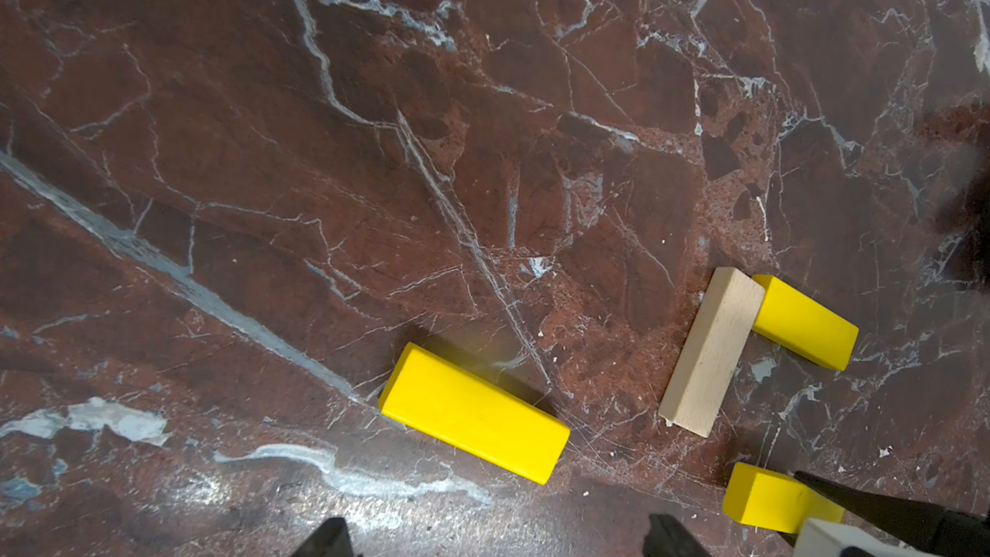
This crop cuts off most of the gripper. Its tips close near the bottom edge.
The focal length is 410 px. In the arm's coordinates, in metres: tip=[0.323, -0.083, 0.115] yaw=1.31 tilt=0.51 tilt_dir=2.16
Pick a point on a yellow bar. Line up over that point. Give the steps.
Yellow bar: at (443, 401)
Spot straight below the gripper: (429, 412)
Gap right in the picture ≈ 0.006 m
Gap up in the picture ≈ 0.004 m
Picture right, in the arm's axes = (cos(yaw), sin(yaw)) = (cos(1.31), sin(1.31)) = (0.258, 0.966)
Picture up, in the arm's axes = (-sin(yaw), cos(yaw)) = (-0.966, 0.258)
Move = gap right · picture right + gap up · picture up = 0.006 · (0.258, 0.966) + 0.004 · (-0.966, 0.258) = (-0.002, 0.007) m
Target = tip + move = (0.323, -0.083) + (-0.002, 0.007) = (0.321, -0.076) m
Distance to move = √((-0.002)² + 0.007²) = 0.007 m
Lined up before moving (within 0.02 m)? 0.007 < 0.02, so yes
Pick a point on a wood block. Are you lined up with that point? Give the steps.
Wood block: at (733, 301)
Spot straight below the gripper: (429, 412)
Gap right in the picture ≈ 0.174 m
Gap up in the picture ≈ 0.040 m
Picture right, in the arm's axes = (cos(yaw), sin(yaw)) = (cos(1.31), sin(1.31)) = (0.258, 0.966)
Picture up, in the arm's axes = (-sin(yaw), cos(yaw)) = (-0.966, 0.258)
Move = gap right · picture right + gap up · picture up = 0.174 · (0.258, 0.966) + 0.040 · (-0.966, 0.258) = (0.006, 0.178) m
Target = tip + move = (0.323, -0.083) + (0.006, 0.178) = (0.329, 0.095) m
Distance to move = √(0.006² + 0.178²) = 0.178 m
Lined up (within 0.02 m)? 0.178 ≥ 0.02, so no
